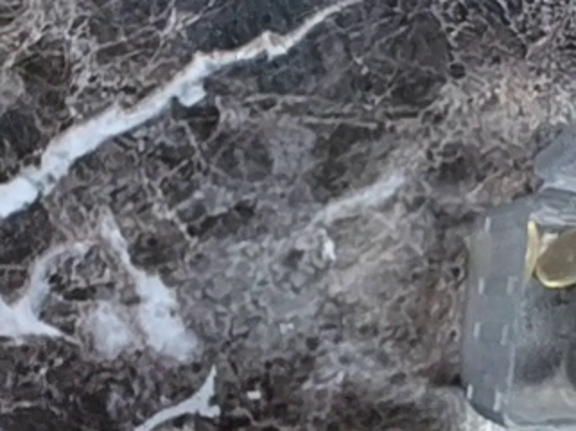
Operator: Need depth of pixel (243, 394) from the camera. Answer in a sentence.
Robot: Pixel (243, 394) is at a depth of 10.3 cm.
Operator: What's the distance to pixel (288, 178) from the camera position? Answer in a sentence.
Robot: From where the picture was taken, pixel (288, 178) is about 10.7 cm away.
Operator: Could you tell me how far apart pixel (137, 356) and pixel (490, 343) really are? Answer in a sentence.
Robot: The distance separating pixel (137, 356) and pixel (490, 343) is roughly 5.9 cm.
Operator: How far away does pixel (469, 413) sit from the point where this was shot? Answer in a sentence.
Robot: From the lens, pixel (469, 413) is about 10.9 cm away.
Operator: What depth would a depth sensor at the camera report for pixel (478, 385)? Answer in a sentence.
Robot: The depth of pixel (478, 385) is 9.9 cm.
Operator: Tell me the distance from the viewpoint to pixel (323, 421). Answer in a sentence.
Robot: Pixel (323, 421) appears at a camera distance of 10.5 cm.
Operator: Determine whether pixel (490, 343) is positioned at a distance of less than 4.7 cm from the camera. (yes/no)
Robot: no
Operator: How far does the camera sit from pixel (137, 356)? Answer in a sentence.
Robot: Measured from the camera, pixel (137, 356) is 10.1 cm away.
